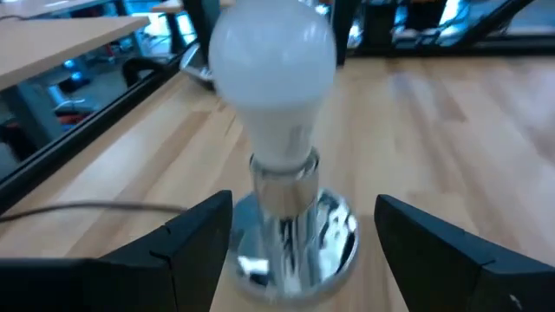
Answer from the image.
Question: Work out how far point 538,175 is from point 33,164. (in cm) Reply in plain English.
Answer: Straight line: 50.0 cm.

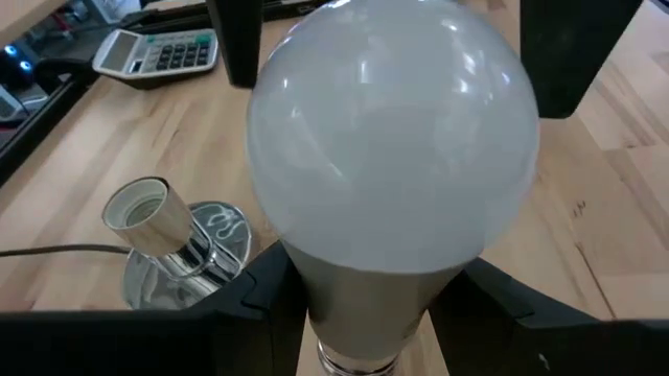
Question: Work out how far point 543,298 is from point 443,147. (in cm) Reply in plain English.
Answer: Straight line: 3.5 cm.

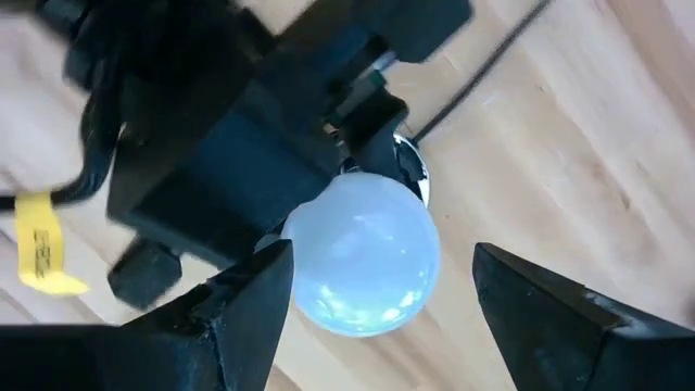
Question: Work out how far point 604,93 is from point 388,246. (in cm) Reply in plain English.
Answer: Straight line: 21.1 cm.

